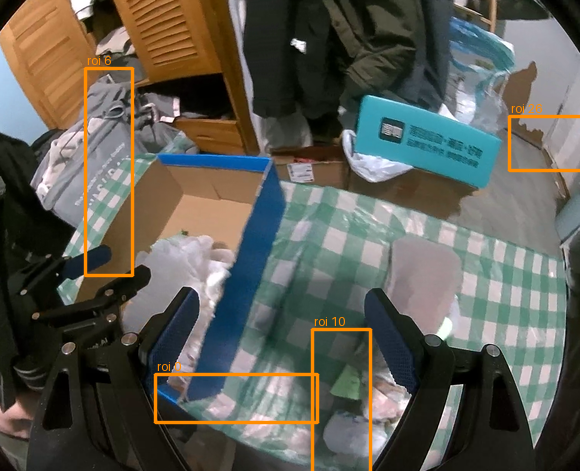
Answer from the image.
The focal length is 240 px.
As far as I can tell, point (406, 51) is 30.3 cm from the camera.
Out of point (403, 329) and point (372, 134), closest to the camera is point (403, 329).
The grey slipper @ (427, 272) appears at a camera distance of 26.6 cm.
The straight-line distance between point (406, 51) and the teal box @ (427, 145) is 20.7 cm.
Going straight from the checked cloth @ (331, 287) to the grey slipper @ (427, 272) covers 13.2 cm.
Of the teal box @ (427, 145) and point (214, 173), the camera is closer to point (214, 173).
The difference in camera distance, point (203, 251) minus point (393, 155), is -19.7 cm.
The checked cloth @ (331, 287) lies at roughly 31.4 cm from the camera.
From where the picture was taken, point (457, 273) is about 25.9 cm away.
